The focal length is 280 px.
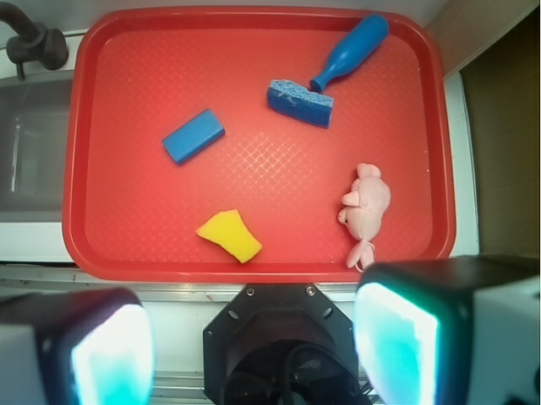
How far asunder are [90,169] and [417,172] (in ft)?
1.16

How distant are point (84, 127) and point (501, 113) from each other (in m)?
0.44

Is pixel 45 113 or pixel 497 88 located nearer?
pixel 497 88

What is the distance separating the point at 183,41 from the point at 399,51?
0.807ft

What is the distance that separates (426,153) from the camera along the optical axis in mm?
297

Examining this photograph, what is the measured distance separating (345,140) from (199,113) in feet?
0.52

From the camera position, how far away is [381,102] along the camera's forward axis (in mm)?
301

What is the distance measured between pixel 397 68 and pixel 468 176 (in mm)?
146

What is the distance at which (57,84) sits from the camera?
12.48 inches

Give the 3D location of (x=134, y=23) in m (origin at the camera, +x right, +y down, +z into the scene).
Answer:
(-0.139, -0.209, 0.301)

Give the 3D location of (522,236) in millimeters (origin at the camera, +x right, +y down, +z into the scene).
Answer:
(257, 29, 245)

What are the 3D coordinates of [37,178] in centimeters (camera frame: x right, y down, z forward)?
(-25.6, -3.3, 30.8)

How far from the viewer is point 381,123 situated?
0.982 ft

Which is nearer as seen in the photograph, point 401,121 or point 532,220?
point 532,220

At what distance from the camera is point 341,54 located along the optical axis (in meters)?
0.28

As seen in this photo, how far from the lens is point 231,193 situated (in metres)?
0.29

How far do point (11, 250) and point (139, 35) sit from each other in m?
0.29

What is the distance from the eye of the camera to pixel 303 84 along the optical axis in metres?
0.30

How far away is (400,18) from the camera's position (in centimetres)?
29.5

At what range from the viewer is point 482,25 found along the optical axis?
229 mm

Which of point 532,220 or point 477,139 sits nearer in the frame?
point 532,220
